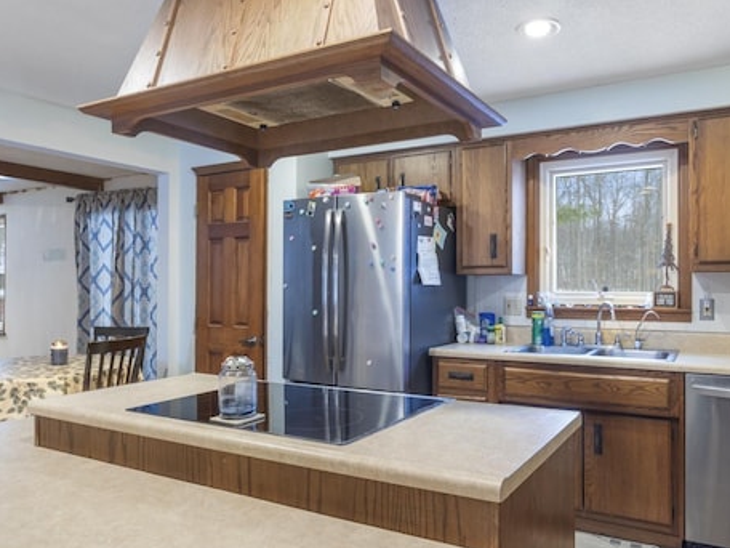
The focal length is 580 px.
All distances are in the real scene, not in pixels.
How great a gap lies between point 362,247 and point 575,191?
1.36 meters

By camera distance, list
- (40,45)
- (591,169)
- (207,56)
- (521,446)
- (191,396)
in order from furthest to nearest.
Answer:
(591,169)
(40,45)
(191,396)
(207,56)
(521,446)

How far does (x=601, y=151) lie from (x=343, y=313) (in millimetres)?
1731

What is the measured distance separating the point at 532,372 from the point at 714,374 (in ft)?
2.72

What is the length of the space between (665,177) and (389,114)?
2.14 meters

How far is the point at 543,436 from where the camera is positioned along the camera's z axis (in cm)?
128

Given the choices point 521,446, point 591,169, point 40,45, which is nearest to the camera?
point 521,446

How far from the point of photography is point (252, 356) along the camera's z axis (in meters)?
3.94

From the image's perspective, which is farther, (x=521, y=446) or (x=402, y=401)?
(x=402, y=401)

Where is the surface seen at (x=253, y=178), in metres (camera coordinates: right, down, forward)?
(-0.74, -0.64, 3.98)

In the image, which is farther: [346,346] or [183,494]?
[346,346]

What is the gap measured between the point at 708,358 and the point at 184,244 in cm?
347

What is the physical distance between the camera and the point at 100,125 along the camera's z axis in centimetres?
387

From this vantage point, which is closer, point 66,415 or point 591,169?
point 66,415

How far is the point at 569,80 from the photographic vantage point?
306cm

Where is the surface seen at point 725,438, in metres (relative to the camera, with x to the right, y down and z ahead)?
(1.59, 0.72, 2.43)

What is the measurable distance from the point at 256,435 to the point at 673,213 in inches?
109

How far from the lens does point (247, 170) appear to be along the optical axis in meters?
4.02

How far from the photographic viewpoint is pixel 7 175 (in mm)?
5302

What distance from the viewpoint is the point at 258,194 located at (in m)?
3.96

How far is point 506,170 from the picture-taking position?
3.36 m

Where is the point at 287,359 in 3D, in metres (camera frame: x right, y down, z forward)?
(-0.46, 0.51, 3.50)

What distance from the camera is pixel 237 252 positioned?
4.07m
